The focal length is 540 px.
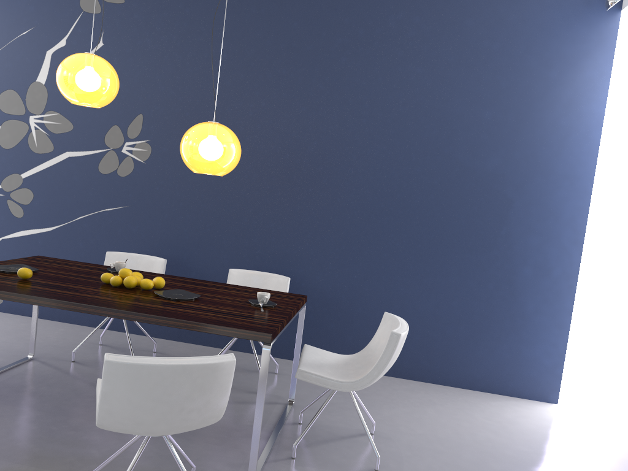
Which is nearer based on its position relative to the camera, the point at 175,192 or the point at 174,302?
the point at 174,302

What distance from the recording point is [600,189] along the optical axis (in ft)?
15.3

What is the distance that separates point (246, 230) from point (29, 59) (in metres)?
2.57

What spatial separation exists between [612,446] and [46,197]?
5077mm

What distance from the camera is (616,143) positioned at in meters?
4.61

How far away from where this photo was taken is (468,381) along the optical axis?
4608 millimetres

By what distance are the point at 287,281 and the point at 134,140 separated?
1948 mm

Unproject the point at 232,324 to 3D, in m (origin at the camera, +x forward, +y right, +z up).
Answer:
(2.77, -0.41, -0.45)

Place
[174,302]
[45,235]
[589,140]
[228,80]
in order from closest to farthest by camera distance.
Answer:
[174,302] → [589,140] → [228,80] → [45,235]

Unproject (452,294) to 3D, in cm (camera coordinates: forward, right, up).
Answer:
(459, 117, -50)

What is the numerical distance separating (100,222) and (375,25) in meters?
3.00

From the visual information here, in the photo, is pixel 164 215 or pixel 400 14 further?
pixel 164 215

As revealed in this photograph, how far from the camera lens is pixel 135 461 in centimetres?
227

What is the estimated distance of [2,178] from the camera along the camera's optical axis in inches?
201

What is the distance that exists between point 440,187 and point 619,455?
2.30 meters

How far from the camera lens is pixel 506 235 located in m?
4.49

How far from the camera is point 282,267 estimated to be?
4.78 metres

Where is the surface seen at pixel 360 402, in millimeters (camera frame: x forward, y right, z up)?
(3374, 287, -1037)

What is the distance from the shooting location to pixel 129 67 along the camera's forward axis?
4.87 m

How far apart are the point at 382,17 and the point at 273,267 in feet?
7.58

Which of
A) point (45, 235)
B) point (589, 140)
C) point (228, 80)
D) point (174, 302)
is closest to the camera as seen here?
point (174, 302)

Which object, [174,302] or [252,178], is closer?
[174,302]

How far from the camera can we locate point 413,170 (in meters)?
4.57
